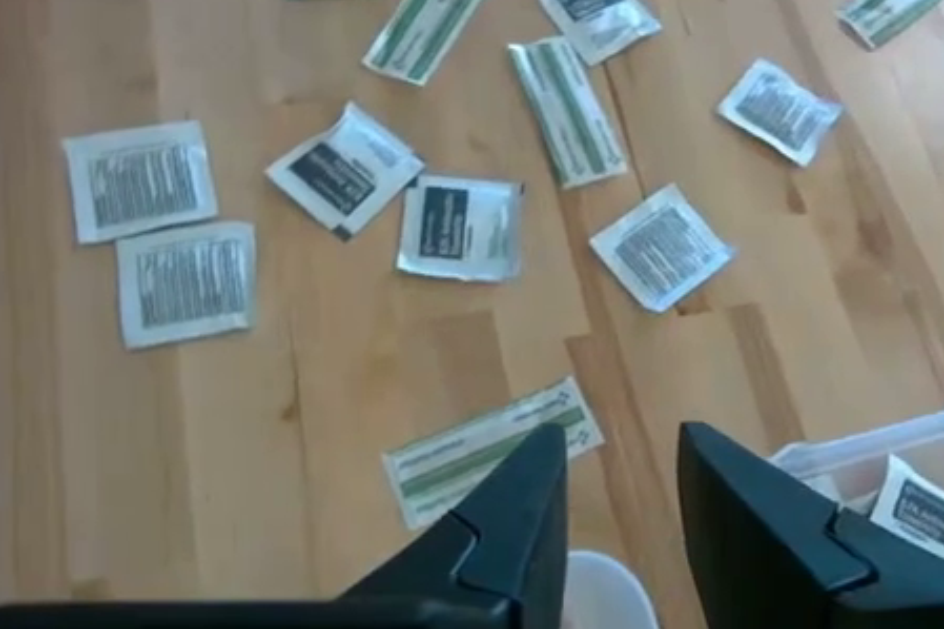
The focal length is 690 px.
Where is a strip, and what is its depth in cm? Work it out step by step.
Pixel: (442, 463)
Opposite edges: (396, 493), (590, 412)
Span in the image = √((590 - 396)² + (493 - 412)²) = 210 px
Physical span ≈ 8.9 cm
Depth = focal length × physical span / span in the image = 690 × 8.9 / 210 = 29.2 cm
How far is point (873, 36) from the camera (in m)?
0.41
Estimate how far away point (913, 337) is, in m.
0.35
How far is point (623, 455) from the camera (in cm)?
30.3
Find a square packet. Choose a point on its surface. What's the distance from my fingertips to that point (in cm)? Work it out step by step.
Where the fingertips would meet: at (638, 458), depth ≈ 10.9 cm
Square packet: at (461, 211), depth ≈ 32.6 cm
Ahead = object depth - fingertip depth = 32.6 - 10.9 = 21.7 cm
Right of the fingertips ≈ -6.3 cm
Down from the fingertips ≈ -8.0 cm
Straight-line distance = √(ahead² + right² + down²) = √(21.7² + (-6.3)² + (-8.0)²) = 24.0 cm
